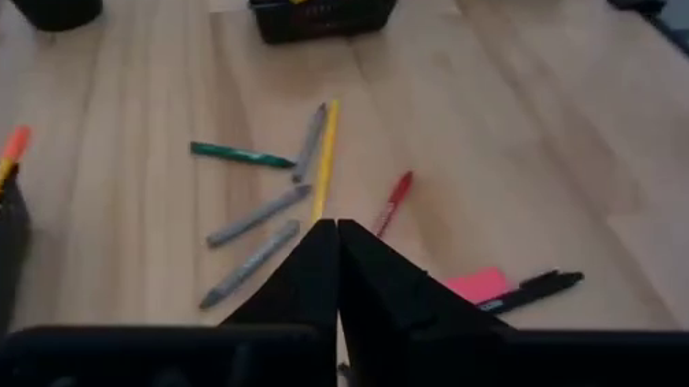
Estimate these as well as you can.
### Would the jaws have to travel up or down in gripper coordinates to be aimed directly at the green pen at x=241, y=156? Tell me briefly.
Move the gripper down.

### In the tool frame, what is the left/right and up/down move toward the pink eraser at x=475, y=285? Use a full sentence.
The sideways and vertical offset from the gripper's axis to the pink eraser at x=475, y=285 is 10.4 centimeters to the right and 11.8 centimeters down.

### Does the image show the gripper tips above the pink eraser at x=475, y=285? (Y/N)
Y.

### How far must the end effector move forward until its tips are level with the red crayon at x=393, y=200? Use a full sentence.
Measured along the approach axis, the fingertips are short of the red crayon at x=393, y=200 by 21.2 centimeters.

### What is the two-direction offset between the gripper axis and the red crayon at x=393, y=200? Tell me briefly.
You'd move 5.8 centimeters to the right and 8.3 centimeters down.

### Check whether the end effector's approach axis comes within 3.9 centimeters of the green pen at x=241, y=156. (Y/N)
N

